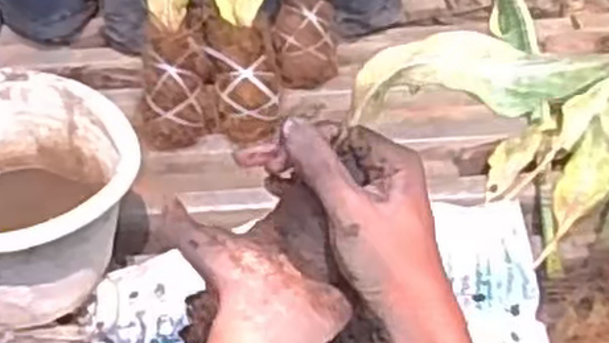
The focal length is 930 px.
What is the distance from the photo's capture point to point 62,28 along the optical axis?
115.0cm

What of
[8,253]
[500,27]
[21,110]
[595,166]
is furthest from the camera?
[500,27]

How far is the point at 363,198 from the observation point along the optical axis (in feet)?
1.626

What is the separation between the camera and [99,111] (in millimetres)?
874

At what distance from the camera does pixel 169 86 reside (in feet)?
3.283

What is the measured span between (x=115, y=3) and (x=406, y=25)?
1.192 ft

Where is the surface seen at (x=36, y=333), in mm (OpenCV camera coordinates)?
(-258, 156, 886)

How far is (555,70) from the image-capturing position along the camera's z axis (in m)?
0.465

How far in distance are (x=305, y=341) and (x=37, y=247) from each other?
36.4 cm

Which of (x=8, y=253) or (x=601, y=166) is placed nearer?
(x=8, y=253)

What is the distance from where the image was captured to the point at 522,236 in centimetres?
90.6

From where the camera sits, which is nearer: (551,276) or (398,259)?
(398,259)

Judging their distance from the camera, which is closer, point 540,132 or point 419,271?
point 419,271

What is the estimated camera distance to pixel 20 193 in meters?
0.956

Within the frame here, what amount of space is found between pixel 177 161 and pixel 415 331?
57.6cm

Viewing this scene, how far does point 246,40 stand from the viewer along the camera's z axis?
39.50 inches

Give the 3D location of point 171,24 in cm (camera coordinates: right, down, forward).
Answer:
(-14.3, -15.8, 99.3)

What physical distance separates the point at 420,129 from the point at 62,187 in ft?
1.305

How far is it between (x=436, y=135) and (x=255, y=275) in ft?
1.899

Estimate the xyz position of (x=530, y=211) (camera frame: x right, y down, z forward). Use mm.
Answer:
(227, 40, 966)

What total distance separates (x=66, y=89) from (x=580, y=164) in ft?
1.745

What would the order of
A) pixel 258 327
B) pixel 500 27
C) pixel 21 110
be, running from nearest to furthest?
pixel 258 327 < pixel 21 110 < pixel 500 27

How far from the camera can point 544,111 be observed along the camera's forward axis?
1.043 m
